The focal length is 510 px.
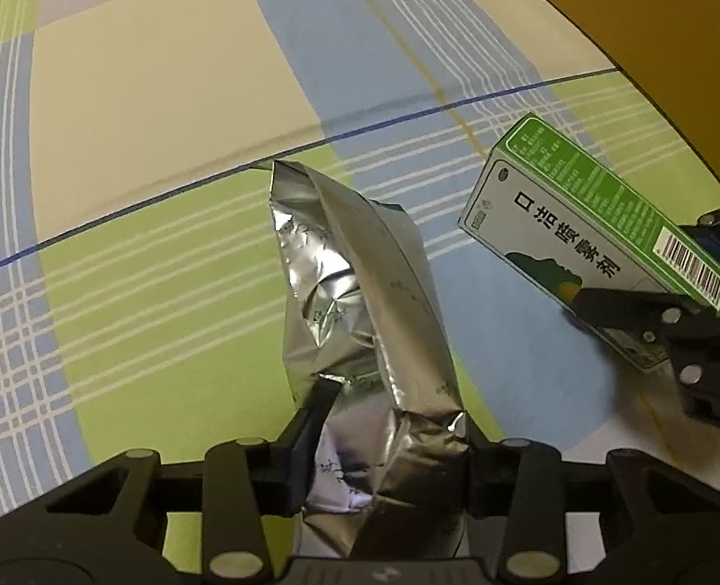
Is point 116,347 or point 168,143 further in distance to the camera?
point 168,143

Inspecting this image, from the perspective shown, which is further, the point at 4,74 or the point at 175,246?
the point at 4,74

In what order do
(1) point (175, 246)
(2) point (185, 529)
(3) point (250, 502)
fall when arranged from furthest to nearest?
(1) point (175, 246), (2) point (185, 529), (3) point (250, 502)

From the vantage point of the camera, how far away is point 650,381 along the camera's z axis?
20.3 centimetres

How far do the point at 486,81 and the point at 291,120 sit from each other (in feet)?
0.379

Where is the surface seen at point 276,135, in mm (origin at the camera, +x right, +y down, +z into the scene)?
(-40, -74, 231)

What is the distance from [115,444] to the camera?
166 mm

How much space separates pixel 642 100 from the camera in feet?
0.944

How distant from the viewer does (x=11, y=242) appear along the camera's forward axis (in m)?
0.191

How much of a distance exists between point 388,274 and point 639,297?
103 mm

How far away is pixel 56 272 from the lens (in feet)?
0.620

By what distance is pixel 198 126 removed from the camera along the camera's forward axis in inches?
8.96

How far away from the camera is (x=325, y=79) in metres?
0.250

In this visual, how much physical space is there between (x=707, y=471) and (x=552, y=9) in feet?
1.061

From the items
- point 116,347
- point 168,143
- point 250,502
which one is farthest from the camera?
point 168,143

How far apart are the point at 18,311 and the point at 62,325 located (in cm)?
2.4

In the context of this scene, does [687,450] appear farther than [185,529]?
Yes

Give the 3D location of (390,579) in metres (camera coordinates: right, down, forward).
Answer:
(0.004, 0.037, 0.058)

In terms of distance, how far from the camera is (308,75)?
9.82 inches

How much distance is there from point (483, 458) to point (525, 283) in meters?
0.125

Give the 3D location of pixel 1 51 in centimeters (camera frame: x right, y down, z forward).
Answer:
(-23.0, -15.2, 23.4)

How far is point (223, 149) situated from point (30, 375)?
0.131 m

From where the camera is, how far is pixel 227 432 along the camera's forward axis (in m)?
0.175
